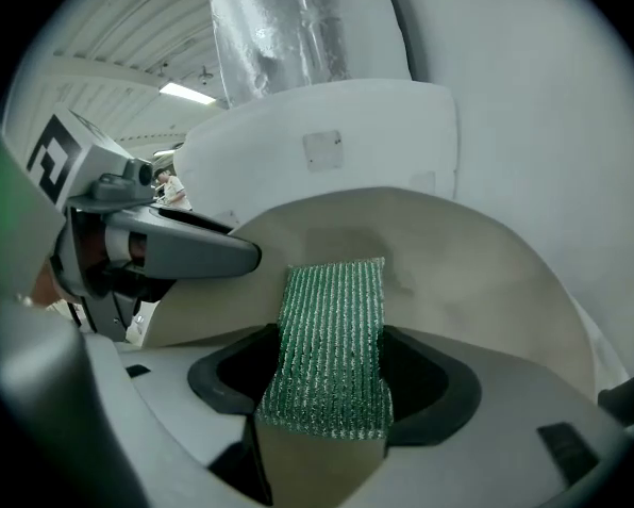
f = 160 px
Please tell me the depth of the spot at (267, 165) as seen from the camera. I'd say 8.7 inches.
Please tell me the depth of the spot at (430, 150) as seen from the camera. I'd say 8.1 inches.
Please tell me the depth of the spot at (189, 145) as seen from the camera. I'd say 7.5 inches.
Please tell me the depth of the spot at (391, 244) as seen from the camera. I'd say 6.0 inches.
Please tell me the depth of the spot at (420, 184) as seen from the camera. I'd say 9.5 inches.
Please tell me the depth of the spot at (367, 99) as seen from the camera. I'd say 6.7 inches.
